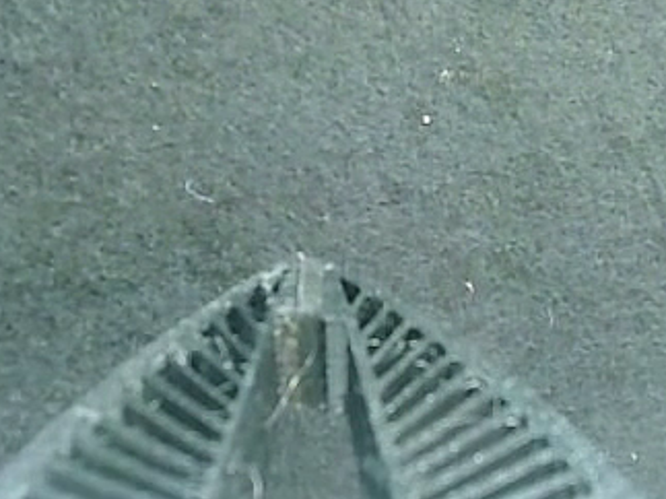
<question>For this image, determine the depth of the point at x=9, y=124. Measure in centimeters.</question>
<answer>13.8 cm</answer>
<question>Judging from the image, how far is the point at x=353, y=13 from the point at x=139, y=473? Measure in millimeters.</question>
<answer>79 mm</answer>
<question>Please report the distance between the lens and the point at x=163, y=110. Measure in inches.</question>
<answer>5.5 in</answer>
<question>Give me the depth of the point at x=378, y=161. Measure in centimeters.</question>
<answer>14.0 cm</answer>
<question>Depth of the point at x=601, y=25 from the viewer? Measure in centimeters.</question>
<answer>14.4 cm</answer>
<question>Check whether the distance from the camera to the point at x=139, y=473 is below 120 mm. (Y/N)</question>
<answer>Y</answer>
